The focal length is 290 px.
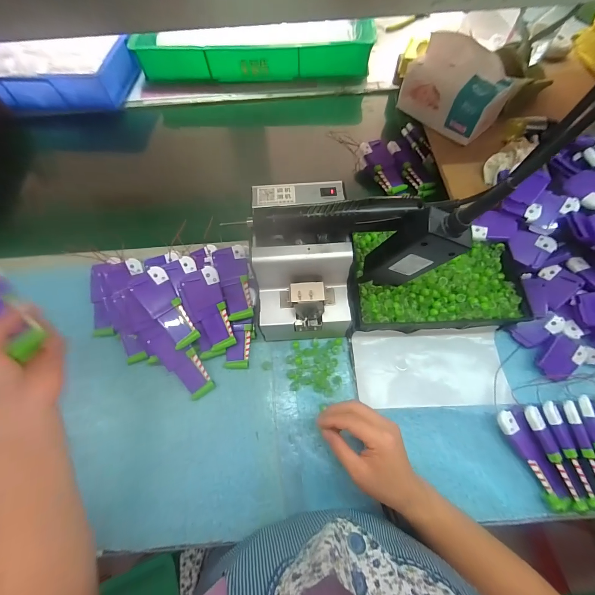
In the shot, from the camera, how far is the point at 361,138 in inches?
33.28

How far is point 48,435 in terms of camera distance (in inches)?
12.08

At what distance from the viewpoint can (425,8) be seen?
25.2 centimetres

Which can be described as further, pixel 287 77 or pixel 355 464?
pixel 287 77

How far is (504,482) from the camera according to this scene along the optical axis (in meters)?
0.39

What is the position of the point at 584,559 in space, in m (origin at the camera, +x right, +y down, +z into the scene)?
(0.840, 0.767, 0.857)

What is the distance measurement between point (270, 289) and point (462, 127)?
0.44 metres

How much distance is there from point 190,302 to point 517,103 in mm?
654

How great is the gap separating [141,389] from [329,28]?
94.6cm

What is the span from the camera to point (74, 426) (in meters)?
0.41

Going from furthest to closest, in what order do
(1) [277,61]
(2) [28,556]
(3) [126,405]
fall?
(1) [277,61] > (3) [126,405] > (2) [28,556]

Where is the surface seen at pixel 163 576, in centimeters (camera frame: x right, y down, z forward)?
(-23.1, 48.0, 50.5)

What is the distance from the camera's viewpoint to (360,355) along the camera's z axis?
1.438 ft

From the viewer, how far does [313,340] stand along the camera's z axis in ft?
1.48

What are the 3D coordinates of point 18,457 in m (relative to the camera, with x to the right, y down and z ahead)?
(-0.269, 0.155, 0.283)

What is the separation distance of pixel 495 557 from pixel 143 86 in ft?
3.55

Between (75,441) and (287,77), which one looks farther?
(287,77)

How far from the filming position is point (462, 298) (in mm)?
429

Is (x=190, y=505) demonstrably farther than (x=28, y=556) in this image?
Yes

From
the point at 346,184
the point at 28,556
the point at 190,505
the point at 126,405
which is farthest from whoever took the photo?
the point at 346,184

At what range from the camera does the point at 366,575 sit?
0.801 feet

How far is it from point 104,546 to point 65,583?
0.259ft

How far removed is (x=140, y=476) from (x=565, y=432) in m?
0.56
